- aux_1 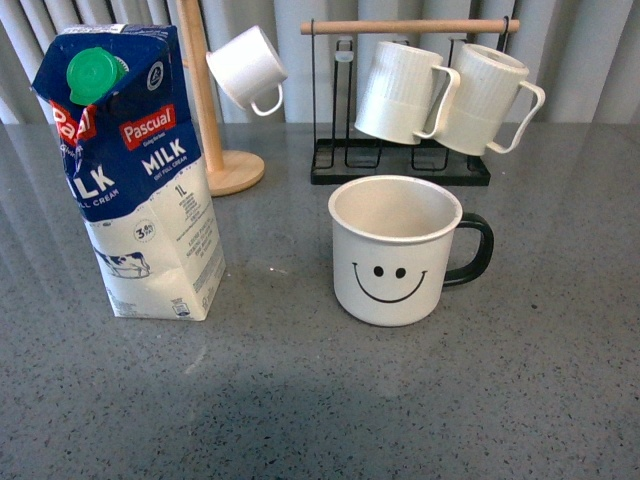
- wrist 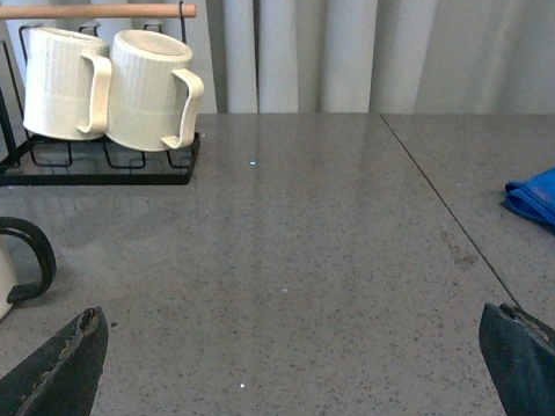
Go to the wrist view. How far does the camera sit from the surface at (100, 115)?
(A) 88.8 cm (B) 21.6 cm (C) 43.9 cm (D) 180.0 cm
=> (C)
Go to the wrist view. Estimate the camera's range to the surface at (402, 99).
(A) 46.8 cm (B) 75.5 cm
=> (B)
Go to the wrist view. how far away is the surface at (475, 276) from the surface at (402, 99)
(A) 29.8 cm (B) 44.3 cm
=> (B)
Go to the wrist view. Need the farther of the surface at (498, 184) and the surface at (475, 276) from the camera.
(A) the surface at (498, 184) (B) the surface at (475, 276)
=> (A)
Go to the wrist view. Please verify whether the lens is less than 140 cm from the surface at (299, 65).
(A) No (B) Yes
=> (B)
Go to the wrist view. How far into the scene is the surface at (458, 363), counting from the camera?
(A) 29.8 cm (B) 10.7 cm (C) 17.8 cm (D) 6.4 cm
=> (A)
